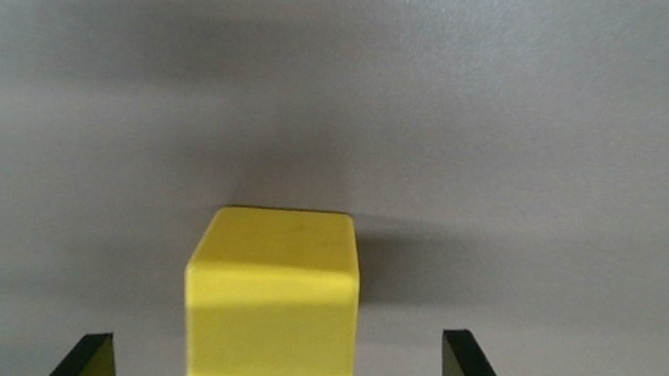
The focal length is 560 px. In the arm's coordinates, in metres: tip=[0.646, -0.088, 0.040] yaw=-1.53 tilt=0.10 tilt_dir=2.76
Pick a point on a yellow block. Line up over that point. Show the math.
Yellow block: at (272, 317)
Spot straight below the gripper: (279, 339)
Gap right in the image ~ -0.002 m
Gap up in the image ~ 0.007 m
Image right, in the arm's axes = (cos(yaw), sin(yaw)) = (cos(-1.53), sin(-1.53)) = (0.041, -0.999)
Image up, in the arm's axes = (-sin(yaw), cos(yaw)) = (0.999, 0.041)
Move = gap right * image right + gap up * image up = -0.002 * (0.041, -0.999) + 0.007 * (0.999, 0.041) = (0.007, 0.002) m
Target = tip + move = (0.646, -0.088) + (0.007, 0.002) = (0.653, -0.086) m
Length of the move = sqrt(0.007**2 + 0.002**2) = 0.007 m
Lined up to begin with (within 0.02 m)? 0.007 < 0.02, so yes
